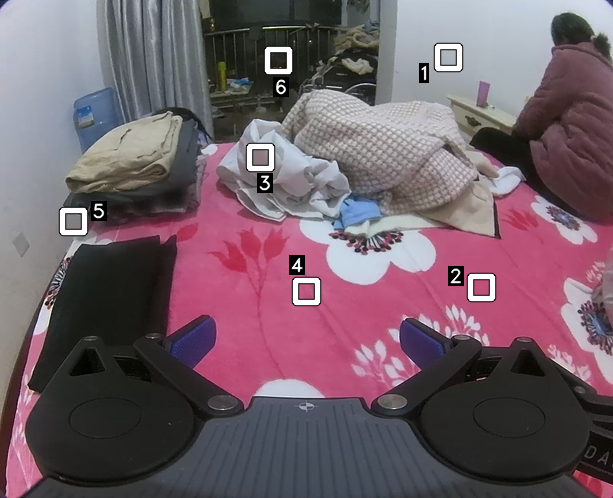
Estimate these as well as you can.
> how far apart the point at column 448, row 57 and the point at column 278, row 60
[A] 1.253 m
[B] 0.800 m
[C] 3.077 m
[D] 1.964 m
D
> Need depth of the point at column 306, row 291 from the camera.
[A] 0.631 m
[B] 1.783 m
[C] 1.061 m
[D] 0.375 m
D
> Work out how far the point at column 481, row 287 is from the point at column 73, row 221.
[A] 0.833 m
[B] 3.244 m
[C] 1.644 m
C
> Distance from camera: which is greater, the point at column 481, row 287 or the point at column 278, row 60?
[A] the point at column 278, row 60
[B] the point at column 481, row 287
A
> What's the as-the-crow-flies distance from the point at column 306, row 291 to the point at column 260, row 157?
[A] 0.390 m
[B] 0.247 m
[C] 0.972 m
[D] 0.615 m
B
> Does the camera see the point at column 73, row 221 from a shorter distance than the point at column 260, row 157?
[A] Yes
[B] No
B
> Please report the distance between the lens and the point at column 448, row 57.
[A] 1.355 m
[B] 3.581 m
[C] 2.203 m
A
